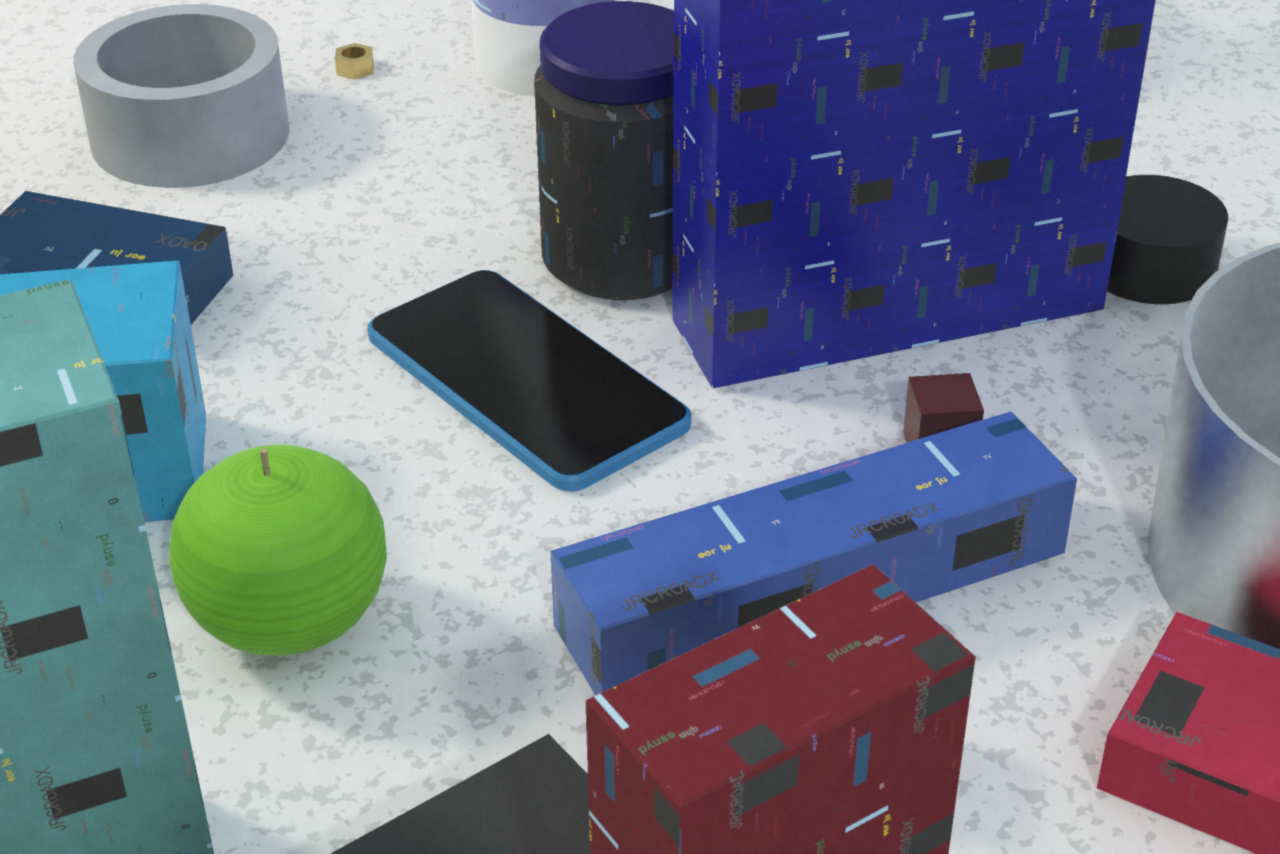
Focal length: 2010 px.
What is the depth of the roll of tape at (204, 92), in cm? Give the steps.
True span ≈ 9.6 cm
Edge pixels: (82, 108), (283, 82)
Span in the image = √((283 − 82)² + (108 − 82)²) = 203 px
Depth = focal length × true span ÷ span in the image = 2010 × 9.6 ÷ 203 = 95.1 cm
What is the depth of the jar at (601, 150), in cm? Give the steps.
True span ≈ 6.0 cm
Edge pixels: (537, 150), (672, 150)
Span in the image = 672 − 537 = 135 px
Depth = focal length × true span ÷ span in the image = 2010 × 6.0 ÷ 135 = 89.3 cm
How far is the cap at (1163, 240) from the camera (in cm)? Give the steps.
True span ≈ 4.6 cm
Edge pixels: (1117, 233), (1221, 250)
Span in the image = √((1221 − 1117)² + (250 − 233)²) = 105 px
Depth = focal length × true span ÷ span in the image = 2010 × 4.6 ÷ 105 = 88.1 cm
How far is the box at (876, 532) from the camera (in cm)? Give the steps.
True span ≈ 19.6 cm
Edge pixels: (556, 629), (1071, 474)
Span in the image = √((1071 − 556)² + (629 − 474)²) = 538 px
Depth = focal length × true span ÷ span in the image = 2010 × 19.6 ÷ 538 = 73.2 cm
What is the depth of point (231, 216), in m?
0.948
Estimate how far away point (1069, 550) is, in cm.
76.1
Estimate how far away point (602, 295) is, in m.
0.884
